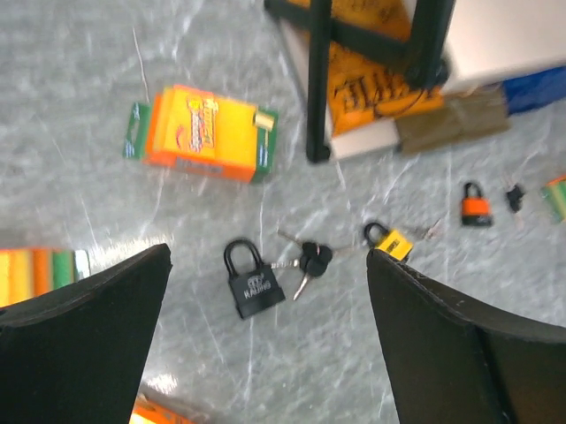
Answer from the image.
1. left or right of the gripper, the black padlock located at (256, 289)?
left
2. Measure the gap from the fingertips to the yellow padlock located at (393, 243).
around 34.6 cm
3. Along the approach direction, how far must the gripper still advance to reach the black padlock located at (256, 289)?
around 10.4 cm
